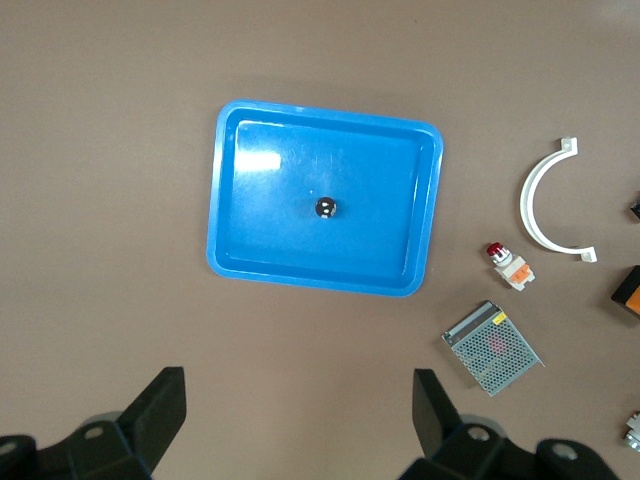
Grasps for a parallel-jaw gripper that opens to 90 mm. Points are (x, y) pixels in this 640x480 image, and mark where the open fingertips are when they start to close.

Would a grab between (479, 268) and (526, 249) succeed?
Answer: Yes

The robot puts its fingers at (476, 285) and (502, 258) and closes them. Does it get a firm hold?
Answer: No

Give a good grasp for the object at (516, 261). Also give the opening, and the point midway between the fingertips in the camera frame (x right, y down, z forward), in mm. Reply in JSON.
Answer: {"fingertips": [[492, 277], [519, 251]], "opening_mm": 59, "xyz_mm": [293, 32, 620]}

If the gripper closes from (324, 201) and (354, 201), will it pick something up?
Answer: No

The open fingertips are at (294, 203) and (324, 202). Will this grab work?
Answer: No

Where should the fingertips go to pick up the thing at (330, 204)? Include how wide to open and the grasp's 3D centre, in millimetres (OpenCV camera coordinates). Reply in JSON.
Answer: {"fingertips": [[310, 215], [339, 199]], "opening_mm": 50, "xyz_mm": [3, -56, 586]}

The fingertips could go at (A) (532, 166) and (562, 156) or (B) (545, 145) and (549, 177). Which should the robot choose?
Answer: B

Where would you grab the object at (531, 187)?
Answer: [[513, 214], [534, 209]]

